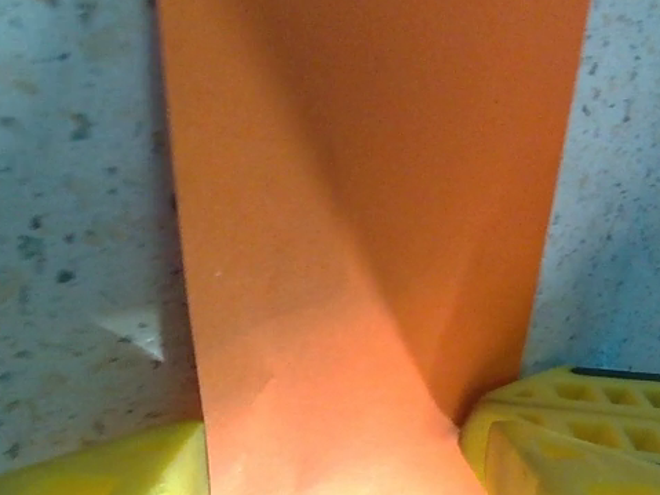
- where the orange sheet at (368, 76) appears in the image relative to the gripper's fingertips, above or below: above
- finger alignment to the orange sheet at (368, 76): right 0.003 m, then up 0.057 m
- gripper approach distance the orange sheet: 0.032 m
